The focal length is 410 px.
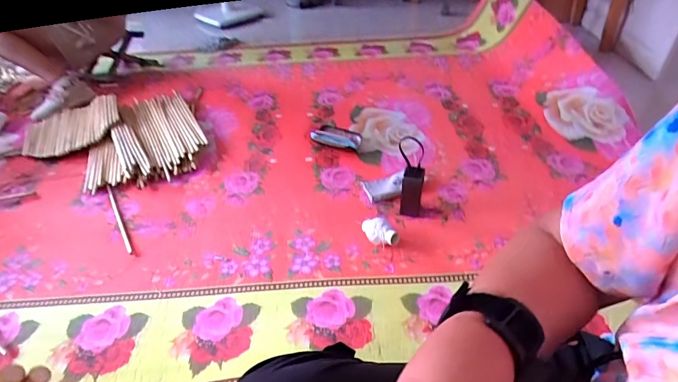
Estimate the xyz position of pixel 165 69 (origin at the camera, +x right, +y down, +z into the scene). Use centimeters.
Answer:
(-72.0, -50.1, 169.7)

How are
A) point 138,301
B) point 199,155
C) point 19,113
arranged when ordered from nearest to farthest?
point 138,301 < point 199,155 < point 19,113

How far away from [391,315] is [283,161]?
0.593 metres

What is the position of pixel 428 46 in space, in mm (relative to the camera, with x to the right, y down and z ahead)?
(372, -602, 1714)

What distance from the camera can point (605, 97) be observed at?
146.3cm

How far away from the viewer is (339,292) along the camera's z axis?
0.868m

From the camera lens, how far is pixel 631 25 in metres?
1.979

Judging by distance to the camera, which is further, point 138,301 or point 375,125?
point 375,125

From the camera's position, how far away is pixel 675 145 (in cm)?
23.2

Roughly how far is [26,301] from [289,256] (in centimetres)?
57.2

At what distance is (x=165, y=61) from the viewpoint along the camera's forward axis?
5.680ft

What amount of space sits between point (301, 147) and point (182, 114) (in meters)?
0.483

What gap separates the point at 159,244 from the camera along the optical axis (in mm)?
1012

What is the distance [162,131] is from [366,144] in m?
0.671

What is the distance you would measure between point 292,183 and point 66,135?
2.638 feet

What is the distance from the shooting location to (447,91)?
1524 millimetres

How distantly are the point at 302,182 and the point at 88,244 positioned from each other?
556mm

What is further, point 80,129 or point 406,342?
point 80,129

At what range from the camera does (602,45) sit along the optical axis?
7.074 ft

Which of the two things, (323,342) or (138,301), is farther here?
(138,301)

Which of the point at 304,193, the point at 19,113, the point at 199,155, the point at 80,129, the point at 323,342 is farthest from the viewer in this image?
the point at 19,113

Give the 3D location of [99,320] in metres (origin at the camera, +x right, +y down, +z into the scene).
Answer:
(-0.493, 0.267, 0.843)

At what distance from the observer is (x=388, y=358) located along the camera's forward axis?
0.742m
